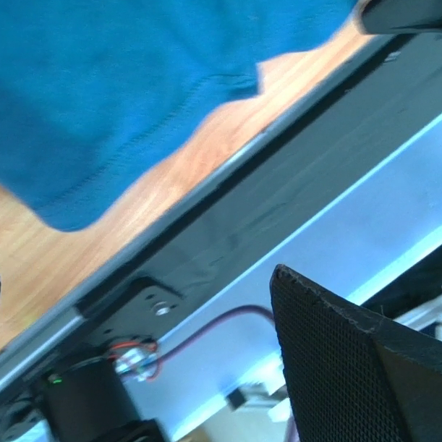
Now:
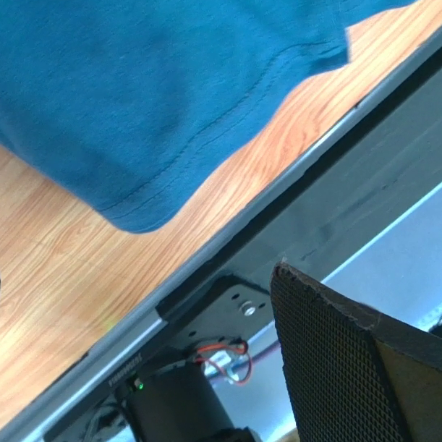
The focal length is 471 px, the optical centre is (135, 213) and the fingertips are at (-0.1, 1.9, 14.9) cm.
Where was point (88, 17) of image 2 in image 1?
[38, 32]
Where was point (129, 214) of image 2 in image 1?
[60, 213]
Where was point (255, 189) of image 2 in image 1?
[172, 197]
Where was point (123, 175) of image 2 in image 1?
[57, 177]
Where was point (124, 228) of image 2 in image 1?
[54, 226]
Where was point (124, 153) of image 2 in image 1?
[60, 156]
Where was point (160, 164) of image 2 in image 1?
[92, 169]
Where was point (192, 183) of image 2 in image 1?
[119, 188]
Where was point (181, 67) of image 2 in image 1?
[116, 84]
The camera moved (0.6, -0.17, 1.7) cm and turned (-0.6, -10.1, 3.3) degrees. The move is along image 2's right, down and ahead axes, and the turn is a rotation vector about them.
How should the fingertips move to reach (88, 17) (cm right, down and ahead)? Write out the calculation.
In image 1: (38, 32)
Lens distortion: small
With the camera's turn undone = (38, 32) rotated by (0.6, 10.1, -3.3) degrees = (112, 34)
Disparity in x = 112 − 88 = 24 px
Pixels from centre = 112 − 135 = -23 px
Depth = (focal length × move right − pixels from centre × move ahead) ÷ disparity = (471 × 0.6 − (-23) × 1.7) ÷ 24 = (282.6 − (-39.1)) ÷ 24 = 321.7 ÷ 24 = 13.4 cm
Right of the camera = (x − centre x) × depth ÷ focal length = (88 − 135) × 13.4 ÷ 471 = -1.3 cm
Down from the camera = (y − centre y) × depth ÷ focal length = (17 − 213) × 13.4 ÷ 471 = -5.6 cm
Offset = (right, down, depth) − fingertips = (-1.3, -5.6, 13.4) − (-0.1, 1.9, 14.9) = (-1.2, -7.5, -1.5) cm
Is that point where the fingertips would close? no
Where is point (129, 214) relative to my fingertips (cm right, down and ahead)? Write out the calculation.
In image 1: (60, 213)
Lens distortion: small
With the camera's turn undone = (60, 213) rotated by (0.6, 10.1, -3.3) degrees = (144, 210)
Disparity in x = 144 − 129 = 15 px
Pixels from centre = 144 − 135 = 9 px
Depth = (focal length × move right − pixels from centre × move ahead) ÷ disparity = (471 × 0.6 − 9 × 1.7) ÷ 15 = (282.6 − 15.3) ÷ 15 = 267.3 ÷ 15 = 17.8 cm
Right of the camera = (x − centre x) × depth ÷ focal length = (129 − 135) × 17.8 ÷ 471 = -0.2 cm
Down from the camera = (y − centre y) × depth ÷ focal length = (214 − 213) × 17.8 ÷ 471 = 0.0 cm
Offset = (right, down, depth) − fingertips = (-0.2, 0.0, 17.8) − (-0.1, 1.9, 14.9) = (-0.1, -1.9, 2.9) cm
Is that point where the fingertips would close? no
